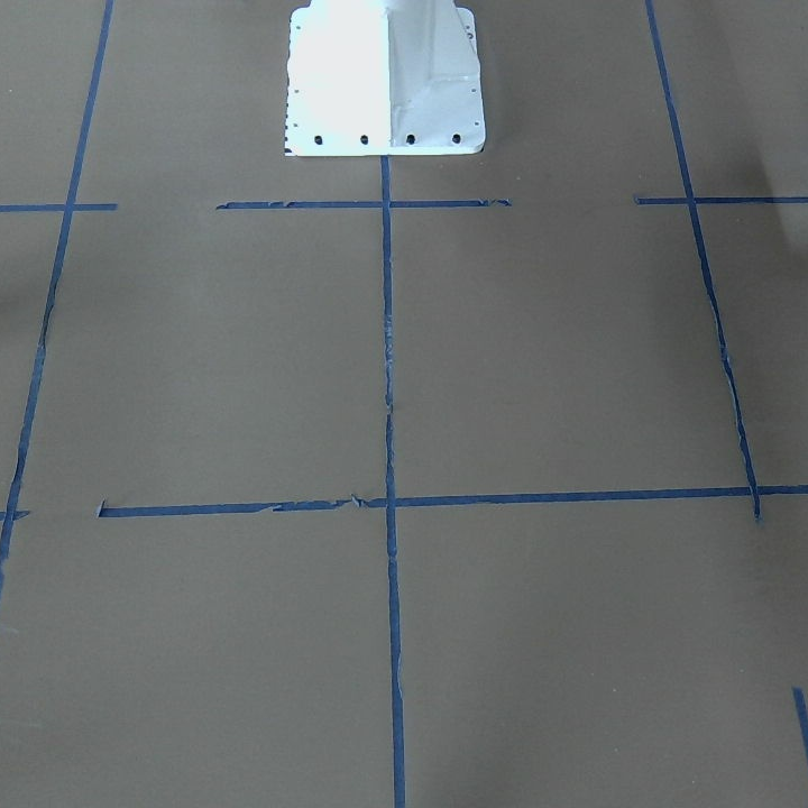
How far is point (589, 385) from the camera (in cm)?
90.6
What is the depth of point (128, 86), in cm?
105.9
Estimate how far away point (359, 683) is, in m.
0.76
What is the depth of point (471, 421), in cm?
87.9
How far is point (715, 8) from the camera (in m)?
1.18
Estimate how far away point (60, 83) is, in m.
1.06
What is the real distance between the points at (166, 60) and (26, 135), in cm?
21.4
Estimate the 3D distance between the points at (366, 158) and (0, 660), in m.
0.71
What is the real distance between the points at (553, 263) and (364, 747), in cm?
59.4
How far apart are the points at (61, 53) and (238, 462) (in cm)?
67.1
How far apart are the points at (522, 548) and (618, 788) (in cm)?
24.2
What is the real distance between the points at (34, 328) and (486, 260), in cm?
54.0
